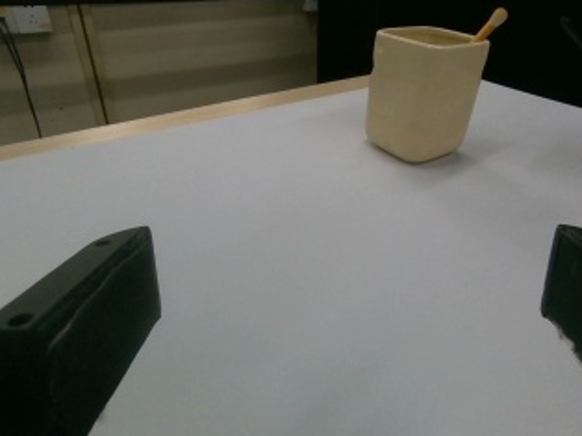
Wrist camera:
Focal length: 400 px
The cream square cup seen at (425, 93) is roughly 10.1cm across.
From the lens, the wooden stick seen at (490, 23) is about 35.3cm away.
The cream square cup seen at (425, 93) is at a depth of 34.8cm.
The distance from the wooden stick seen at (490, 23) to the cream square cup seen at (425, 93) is 8.8cm.
